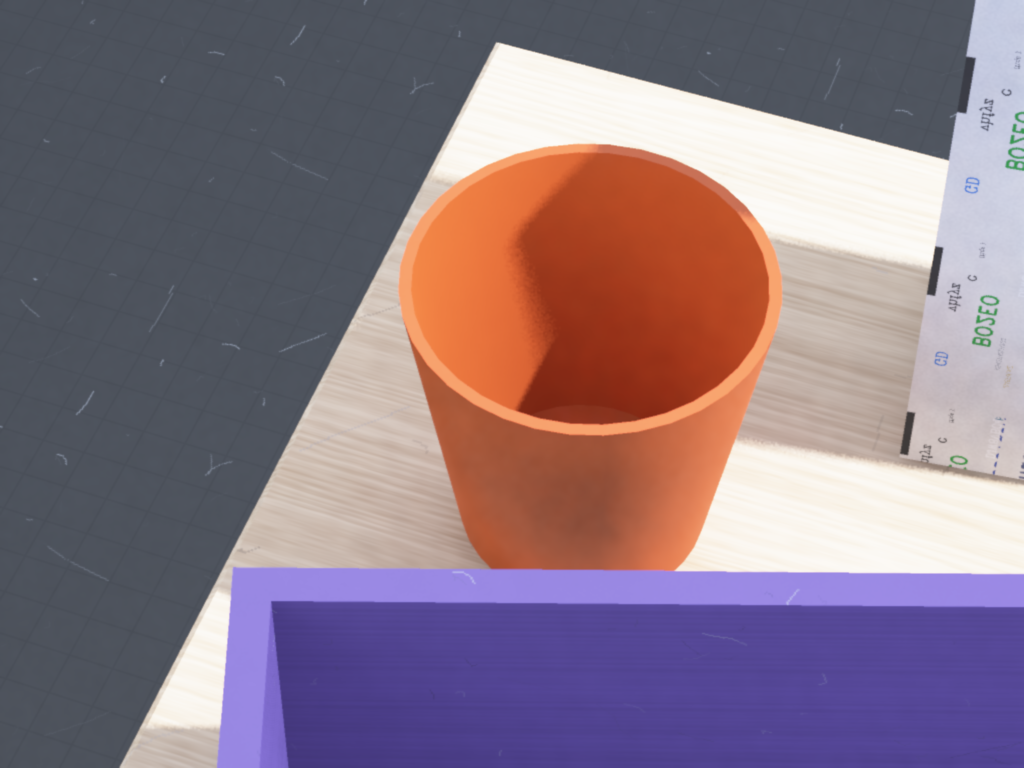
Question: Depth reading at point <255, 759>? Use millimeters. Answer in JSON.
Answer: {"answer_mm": 650}

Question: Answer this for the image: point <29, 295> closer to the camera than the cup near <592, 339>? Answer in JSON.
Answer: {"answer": false}

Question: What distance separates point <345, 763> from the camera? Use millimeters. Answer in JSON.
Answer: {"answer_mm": 729}

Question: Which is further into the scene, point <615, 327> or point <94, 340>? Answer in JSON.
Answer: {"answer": "point <94, 340>"}

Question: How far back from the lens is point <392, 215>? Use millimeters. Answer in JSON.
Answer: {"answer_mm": 1677}

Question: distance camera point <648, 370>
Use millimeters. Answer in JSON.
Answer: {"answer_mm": 786}

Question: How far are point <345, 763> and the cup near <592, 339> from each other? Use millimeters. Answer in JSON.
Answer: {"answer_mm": 131}

